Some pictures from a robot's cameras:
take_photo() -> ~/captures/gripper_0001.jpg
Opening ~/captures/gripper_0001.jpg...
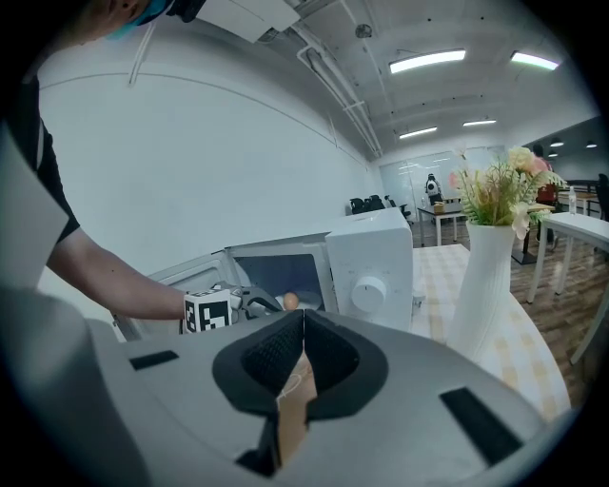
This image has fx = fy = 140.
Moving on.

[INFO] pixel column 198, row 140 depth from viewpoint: 0.59 m.
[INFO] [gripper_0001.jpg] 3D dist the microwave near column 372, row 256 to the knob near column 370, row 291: 0.04 m.
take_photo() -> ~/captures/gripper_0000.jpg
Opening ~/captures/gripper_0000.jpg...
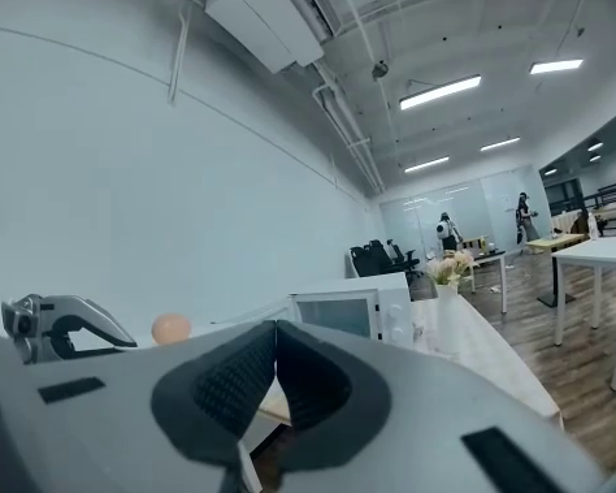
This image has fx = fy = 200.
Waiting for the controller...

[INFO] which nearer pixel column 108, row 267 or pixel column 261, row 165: Pixel column 108, row 267.
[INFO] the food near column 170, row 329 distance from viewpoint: 0.18 m.
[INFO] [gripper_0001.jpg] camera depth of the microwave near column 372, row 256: 0.14 m.
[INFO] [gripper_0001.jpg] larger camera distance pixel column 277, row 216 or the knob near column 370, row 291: Pixel column 277, row 216.
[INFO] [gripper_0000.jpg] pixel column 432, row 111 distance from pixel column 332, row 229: 3.46 m.
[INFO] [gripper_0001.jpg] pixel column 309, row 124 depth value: 1.53 m.
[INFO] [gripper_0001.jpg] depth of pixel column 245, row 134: 0.83 m.
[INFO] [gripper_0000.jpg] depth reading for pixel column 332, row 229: 2.42 m.
